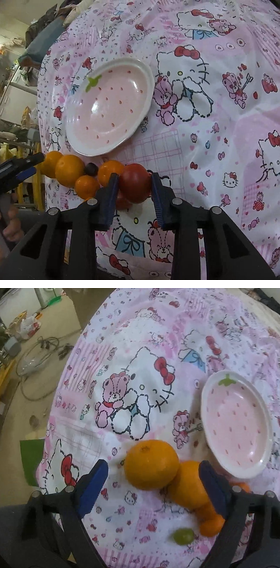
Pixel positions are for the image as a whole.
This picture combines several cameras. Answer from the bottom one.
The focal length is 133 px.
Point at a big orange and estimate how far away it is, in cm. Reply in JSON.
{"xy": [151, 463], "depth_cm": 12.7}
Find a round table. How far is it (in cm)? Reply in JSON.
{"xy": [131, 374], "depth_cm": 17.2}
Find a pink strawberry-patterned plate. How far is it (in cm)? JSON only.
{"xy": [236, 424], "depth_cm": 21.5}
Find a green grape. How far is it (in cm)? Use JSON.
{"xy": [184, 536], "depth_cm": 13.5}
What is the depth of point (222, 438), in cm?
20.1
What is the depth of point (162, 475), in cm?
12.9
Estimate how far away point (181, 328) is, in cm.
23.0
